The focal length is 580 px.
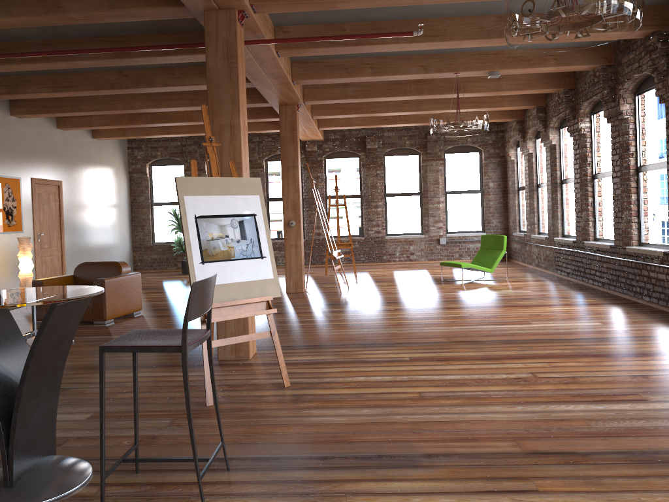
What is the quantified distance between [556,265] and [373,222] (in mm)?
4893

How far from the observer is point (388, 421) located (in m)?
3.46

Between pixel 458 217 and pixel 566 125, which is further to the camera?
pixel 458 217

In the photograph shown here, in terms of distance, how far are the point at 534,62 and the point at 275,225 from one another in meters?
8.23

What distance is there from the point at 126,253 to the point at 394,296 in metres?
8.17

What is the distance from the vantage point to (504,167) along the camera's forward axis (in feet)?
46.1

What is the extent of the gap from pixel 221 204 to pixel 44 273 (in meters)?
7.79

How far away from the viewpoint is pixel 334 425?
3425mm

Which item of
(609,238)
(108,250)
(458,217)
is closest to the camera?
(609,238)

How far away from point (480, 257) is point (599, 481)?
26.1ft

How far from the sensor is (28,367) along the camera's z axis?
261cm

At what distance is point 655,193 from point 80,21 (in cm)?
677

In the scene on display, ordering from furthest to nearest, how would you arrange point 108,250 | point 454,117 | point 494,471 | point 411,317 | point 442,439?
1. point 108,250
2. point 454,117
3. point 411,317
4. point 442,439
5. point 494,471

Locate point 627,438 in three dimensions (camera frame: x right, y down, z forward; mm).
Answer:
(1555, 1139, 3072)

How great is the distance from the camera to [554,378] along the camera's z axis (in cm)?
422

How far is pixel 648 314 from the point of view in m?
6.49

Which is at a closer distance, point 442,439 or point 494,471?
point 494,471

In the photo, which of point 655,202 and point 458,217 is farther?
point 458,217

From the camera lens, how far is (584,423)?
3.31 meters

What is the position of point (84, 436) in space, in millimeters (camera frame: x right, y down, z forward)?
(-1471, 1248, 3408)

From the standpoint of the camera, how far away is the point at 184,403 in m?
3.95

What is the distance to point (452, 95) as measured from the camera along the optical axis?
9386 millimetres

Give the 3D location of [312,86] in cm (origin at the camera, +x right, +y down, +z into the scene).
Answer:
(-36, -224, 943)
